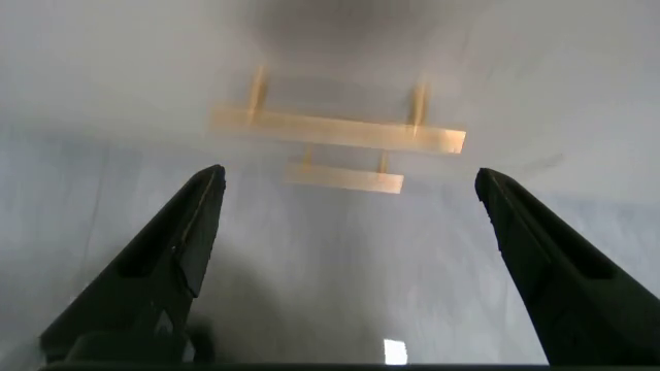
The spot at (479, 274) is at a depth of 0.545 m.
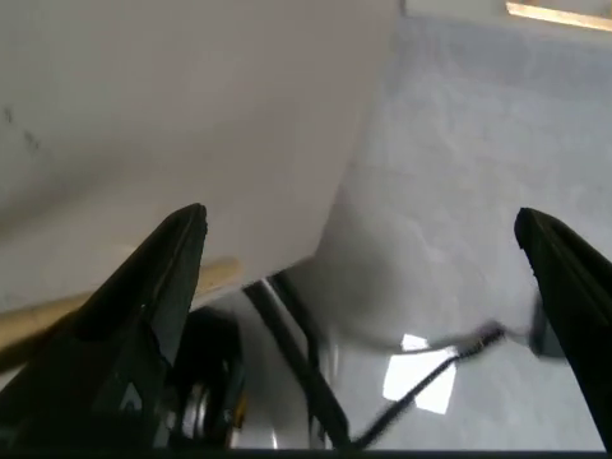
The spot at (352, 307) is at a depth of 0.746 m.
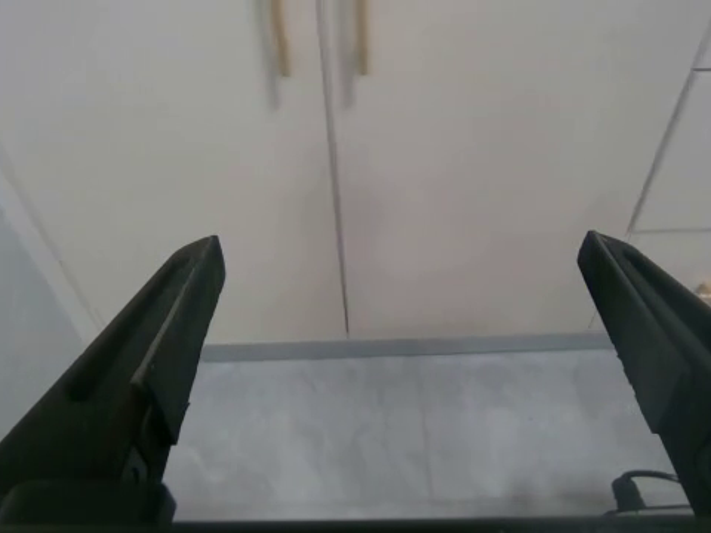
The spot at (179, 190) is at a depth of 0.580 m.
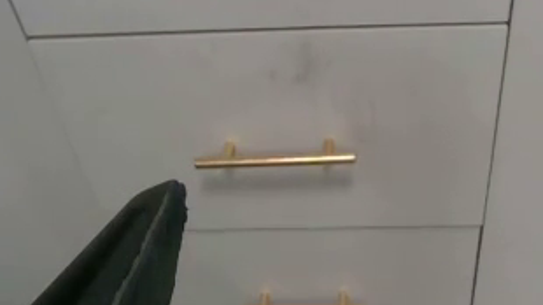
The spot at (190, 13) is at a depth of 0.464 m.
